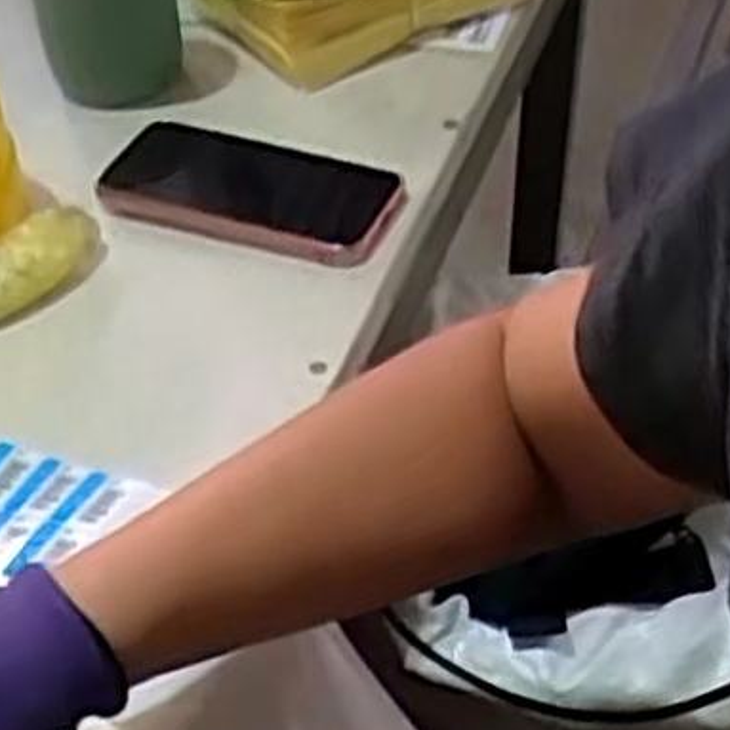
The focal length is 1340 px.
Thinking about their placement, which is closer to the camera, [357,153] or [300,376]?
[300,376]

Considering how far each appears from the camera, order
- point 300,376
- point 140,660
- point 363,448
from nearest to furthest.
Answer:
1. point 140,660
2. point 363,448
3. point 300,376

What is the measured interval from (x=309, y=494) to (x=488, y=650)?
0.988ft

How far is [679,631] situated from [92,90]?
0.476 m

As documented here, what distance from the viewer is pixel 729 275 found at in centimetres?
33.4

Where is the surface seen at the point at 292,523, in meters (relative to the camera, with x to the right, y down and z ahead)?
(-0.025, 0.054, 0.456)

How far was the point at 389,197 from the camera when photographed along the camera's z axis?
2.382 ft

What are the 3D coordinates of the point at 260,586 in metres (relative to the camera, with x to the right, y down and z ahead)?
(-0.036, 0.076, 0.453)

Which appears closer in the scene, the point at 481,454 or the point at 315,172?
the point at 481,454

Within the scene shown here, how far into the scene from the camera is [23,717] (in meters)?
0.389

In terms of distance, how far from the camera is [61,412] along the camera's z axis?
0.629m

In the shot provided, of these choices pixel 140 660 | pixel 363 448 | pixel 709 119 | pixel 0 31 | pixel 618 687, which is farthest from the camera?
pixel 0 31

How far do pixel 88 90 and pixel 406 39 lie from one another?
7.91 inches

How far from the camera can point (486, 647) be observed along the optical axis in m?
0.727

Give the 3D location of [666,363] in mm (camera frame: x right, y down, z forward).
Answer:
(82, 0, 371)

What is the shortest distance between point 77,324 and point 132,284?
0.122 feet

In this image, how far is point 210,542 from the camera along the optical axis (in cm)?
44.1

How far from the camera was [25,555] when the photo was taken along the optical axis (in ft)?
1.832

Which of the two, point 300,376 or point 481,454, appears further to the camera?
point 300,376

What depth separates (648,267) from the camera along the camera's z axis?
1.213 ft

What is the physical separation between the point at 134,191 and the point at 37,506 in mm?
226

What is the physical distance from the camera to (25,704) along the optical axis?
389 mm

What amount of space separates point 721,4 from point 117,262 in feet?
3.985
